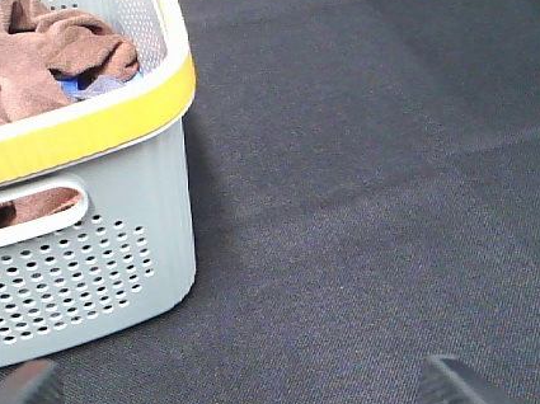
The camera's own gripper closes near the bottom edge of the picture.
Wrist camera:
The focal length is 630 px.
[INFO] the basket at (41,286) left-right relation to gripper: left
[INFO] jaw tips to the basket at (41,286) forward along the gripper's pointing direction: 0.223 m
